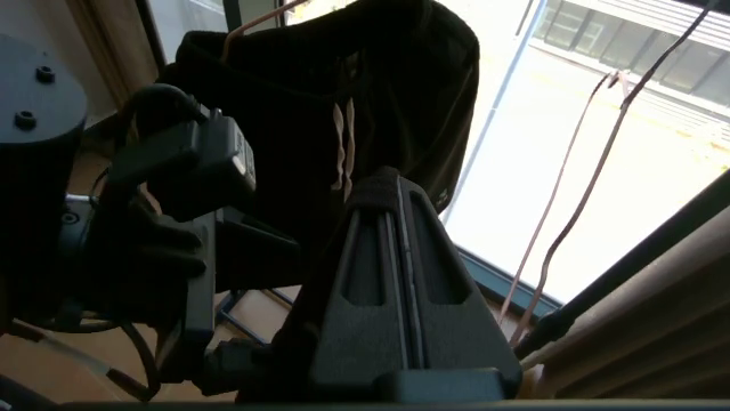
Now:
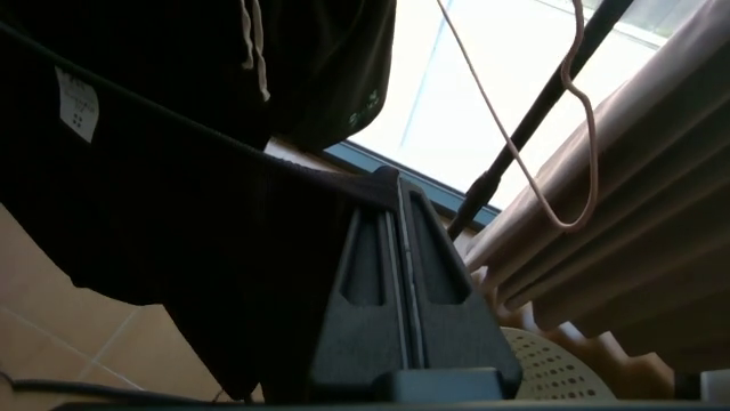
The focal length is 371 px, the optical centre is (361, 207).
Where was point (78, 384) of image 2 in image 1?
out of view
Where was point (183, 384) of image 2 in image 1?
out of view
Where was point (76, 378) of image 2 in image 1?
out of view
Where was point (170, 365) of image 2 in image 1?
out of view
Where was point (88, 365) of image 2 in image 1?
out of view
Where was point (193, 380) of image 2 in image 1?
out of view
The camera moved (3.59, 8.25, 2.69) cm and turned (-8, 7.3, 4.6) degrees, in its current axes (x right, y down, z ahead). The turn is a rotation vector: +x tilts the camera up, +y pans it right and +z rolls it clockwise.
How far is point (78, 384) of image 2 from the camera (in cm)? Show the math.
In image 1: out of view, so can't triangulate
Estimated depth ≈ 101.7 cm
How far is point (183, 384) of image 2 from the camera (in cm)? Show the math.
In image 1: out of view, so can't triangulate
Estimated depth ≈ 105.0 cm
